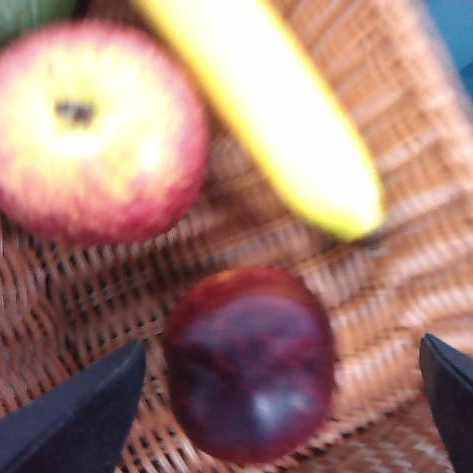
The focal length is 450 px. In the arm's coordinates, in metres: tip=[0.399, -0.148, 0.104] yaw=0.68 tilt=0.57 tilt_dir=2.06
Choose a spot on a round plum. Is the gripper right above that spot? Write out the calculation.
Round plum: at (249, 362)
Going straight down, the gripper lands at: (286, 349)
Error right in the picture: about -0.010 m
Error up in the picture: about -0.003 m
Picture right, in the arm's axes = (cos(yaw), sin(yaw)) = (cos(0.68), sin(0.68)) = (0.778, 0.629)
Picture up, in the arm's axes = (-sin(yaw), cos(yaw)) = (-0.629, 0.778)
Move = error right * picture right + error up * picture up = -0.010 * (0.778, 0.629) + (-0.003) * (-0.629, 0.778) = (-0.006, -0.009) m
Target = tip + move = (0.399, -0.148) + (-0.006, -0.009) = (0.393, -0.157) m
Length of the move = sqrt((-0.006)^2 + (-0.009)^2) = 0.011 m
Lined up (within 0.02 m)? 0.011 < 0.02, so yes
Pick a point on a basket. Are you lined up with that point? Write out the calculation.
Basket: at (437, 251)
Going straight down, the gripper lands at: (286, 349)
Error right in the picture: about 0.062 m
Error up in the picture: about 0.035 m
Picture right, in the arm's axes = (cos(yaw), sin(yaw)) = (cos(0.68), sin(0.68)) = (0.778, 0.629)
Picture up, in the arm's axes = (-sin(yaw), cos(yaw)) = (-0.629, 0.778)
Move = error right * picture right + error up * picture up = 0.062 * (0.778, 0.629) + 0.035 * (-0.629, 0.778) = (0.026, 0.066) m
Target = tip + move = (0.399, -0.148) + (0.026, 0.066) = (0.425, -0.082) m
Length of the move = sqrt(0.026^2 + 0.066^2) = 0.071 m
Lined up (within 0.02 m)? 0.071 >= 0.02, so no
